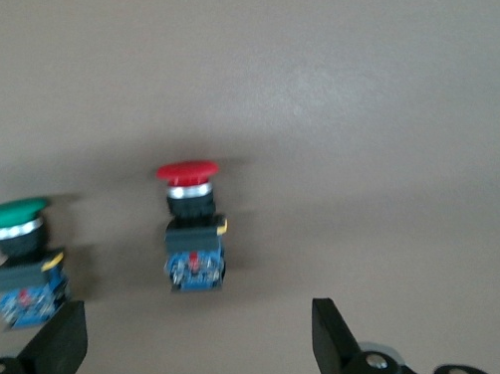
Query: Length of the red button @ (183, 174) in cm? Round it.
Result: approximately 4 cm
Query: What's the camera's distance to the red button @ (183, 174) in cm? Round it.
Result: approximately 24 cm
